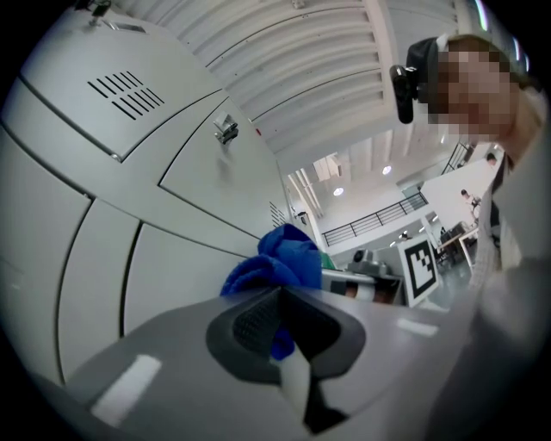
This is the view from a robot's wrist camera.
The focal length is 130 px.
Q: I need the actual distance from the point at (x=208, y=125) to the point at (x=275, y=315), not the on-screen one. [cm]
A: 24.9 cm.
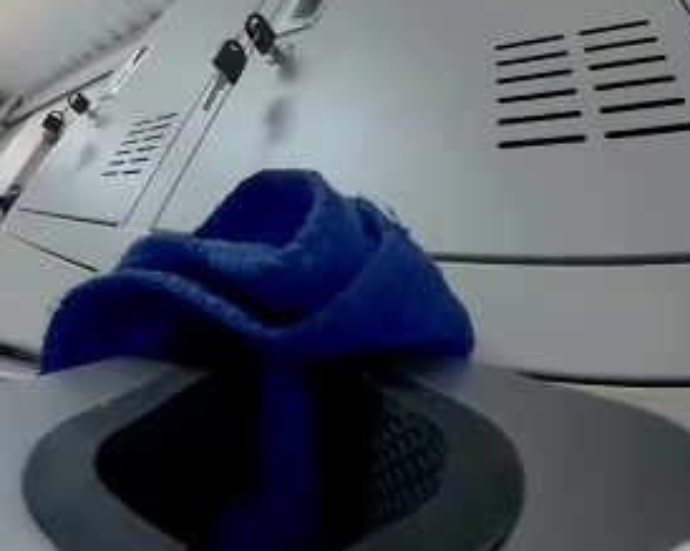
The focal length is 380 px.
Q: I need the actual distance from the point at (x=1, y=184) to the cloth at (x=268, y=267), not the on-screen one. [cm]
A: 409.9 cm.
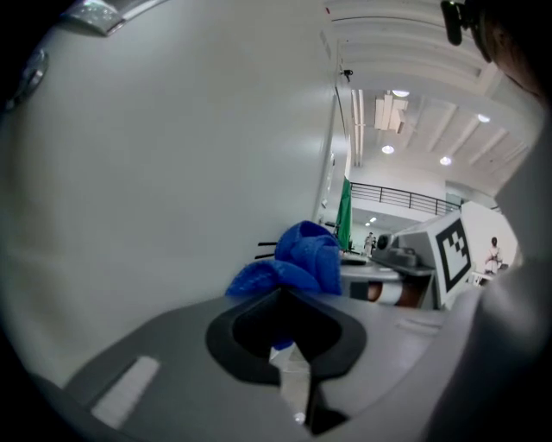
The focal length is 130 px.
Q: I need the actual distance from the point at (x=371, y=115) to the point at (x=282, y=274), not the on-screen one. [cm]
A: 518.4 cm.
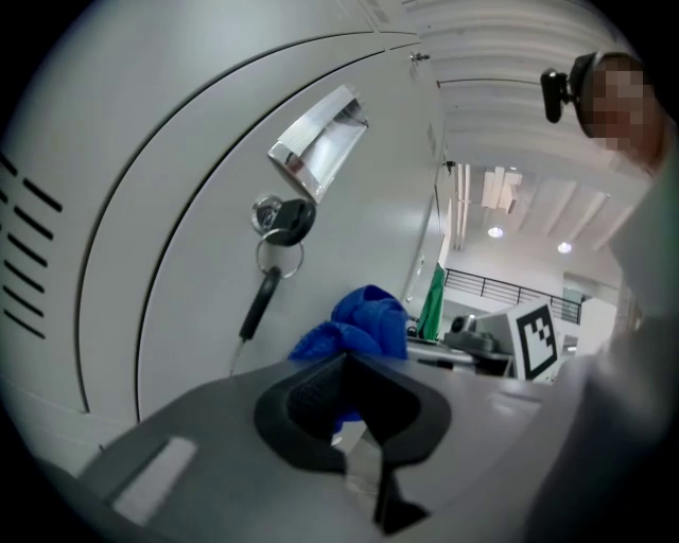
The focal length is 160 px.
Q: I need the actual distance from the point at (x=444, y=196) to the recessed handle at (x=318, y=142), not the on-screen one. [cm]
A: 50.7 cm.
